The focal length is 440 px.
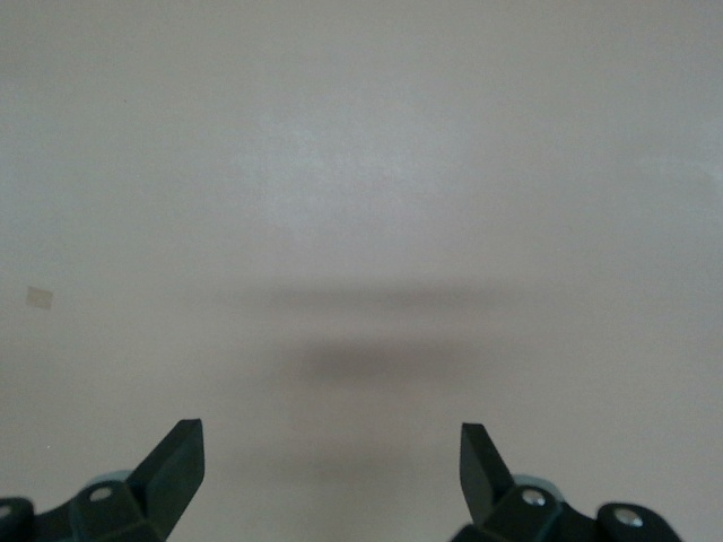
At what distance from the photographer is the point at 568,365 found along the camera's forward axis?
562 mm

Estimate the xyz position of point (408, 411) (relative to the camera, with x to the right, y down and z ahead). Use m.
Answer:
(0.057, 0.180, 0.565)

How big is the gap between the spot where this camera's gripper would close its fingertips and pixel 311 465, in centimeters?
45.4

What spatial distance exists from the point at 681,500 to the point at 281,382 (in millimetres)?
562

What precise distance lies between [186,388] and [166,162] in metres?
0.283

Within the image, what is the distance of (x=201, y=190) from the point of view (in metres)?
0.526

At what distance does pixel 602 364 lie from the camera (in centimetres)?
56.3

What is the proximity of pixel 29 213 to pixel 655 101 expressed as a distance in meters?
0.771

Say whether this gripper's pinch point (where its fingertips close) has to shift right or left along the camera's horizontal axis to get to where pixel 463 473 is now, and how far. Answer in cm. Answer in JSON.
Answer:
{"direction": "right", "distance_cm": 4.3}

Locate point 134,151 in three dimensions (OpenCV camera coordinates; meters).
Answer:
(-0.274, -0.145, 0.519)

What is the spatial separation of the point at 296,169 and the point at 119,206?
22.0 cm

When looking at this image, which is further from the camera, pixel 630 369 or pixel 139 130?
pixel 630 369

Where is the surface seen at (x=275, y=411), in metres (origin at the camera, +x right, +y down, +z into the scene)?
(-0.115, 0.179, 0.561)

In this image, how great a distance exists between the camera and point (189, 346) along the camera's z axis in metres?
0.548

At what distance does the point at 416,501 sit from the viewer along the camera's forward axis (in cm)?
58.0

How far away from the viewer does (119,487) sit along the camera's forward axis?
0.365 ft

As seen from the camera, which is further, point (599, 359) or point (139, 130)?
point (599, 359)

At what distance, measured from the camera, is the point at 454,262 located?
543 millimetres

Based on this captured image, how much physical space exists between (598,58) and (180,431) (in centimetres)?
59.3

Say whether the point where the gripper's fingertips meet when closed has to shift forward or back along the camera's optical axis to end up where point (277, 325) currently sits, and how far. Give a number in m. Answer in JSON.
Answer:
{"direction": "forward", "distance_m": 0.384}

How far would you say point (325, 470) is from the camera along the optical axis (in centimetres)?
57.2

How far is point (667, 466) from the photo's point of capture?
0.581 meters

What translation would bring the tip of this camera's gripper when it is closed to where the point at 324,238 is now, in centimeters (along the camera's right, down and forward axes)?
(-3.8, -10.1, 37.3)

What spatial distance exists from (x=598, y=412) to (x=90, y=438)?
26.07 inches
